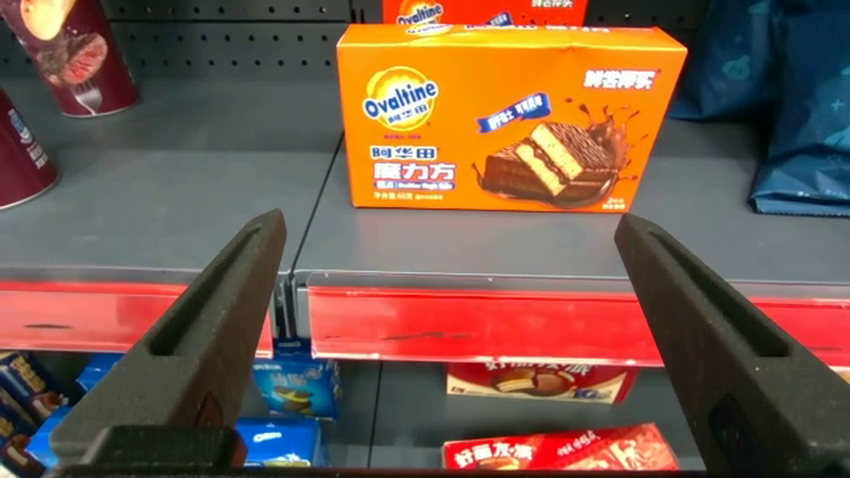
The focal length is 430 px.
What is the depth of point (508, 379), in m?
0.611
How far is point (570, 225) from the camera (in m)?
0.267
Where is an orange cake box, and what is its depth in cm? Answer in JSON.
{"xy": [502, 117], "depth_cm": 23.9}
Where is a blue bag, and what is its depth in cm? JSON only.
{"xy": [727, 84], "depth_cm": 34.9}
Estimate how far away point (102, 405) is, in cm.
6.4
